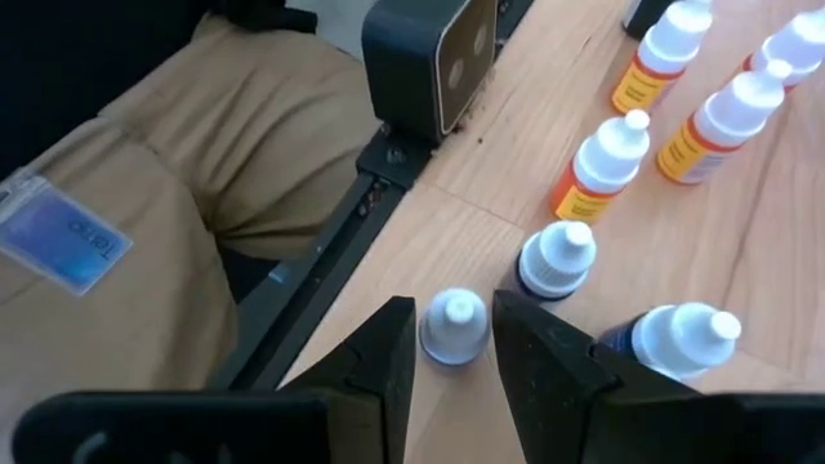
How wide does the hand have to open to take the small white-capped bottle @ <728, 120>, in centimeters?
~1.7 cm
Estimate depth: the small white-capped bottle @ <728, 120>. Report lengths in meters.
~0.126 m
